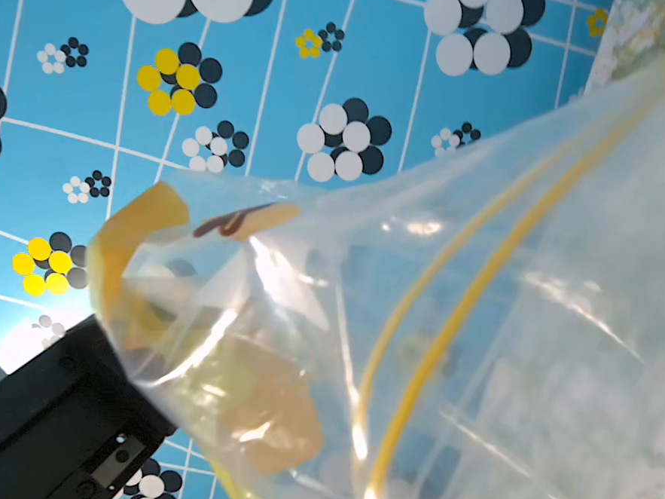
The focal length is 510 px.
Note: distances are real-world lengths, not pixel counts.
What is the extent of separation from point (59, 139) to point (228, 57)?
22.9 cm

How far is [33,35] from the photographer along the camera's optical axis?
617 millimetres

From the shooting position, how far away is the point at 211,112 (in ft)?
2.08

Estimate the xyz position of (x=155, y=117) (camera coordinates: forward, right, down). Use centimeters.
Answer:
(63.8, -21.2, -14.9)

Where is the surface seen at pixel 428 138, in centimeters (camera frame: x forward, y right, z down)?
(63.9, 12.7, -13.1)

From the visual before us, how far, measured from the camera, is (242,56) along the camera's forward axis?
0.62 meters

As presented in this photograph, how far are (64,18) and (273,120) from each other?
0.844 ft

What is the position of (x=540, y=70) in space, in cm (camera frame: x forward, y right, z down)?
(61.8, 26.2, -20.8)

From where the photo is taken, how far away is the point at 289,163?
2.128 ft

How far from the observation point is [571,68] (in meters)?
0.62

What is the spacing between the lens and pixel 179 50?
0.62 m

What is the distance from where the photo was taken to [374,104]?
630 mm

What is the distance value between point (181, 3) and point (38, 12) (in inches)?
6.39

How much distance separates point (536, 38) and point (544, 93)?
0.204ft

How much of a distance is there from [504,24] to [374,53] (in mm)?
161

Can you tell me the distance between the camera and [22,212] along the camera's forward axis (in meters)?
0.67

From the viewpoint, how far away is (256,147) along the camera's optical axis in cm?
64.5
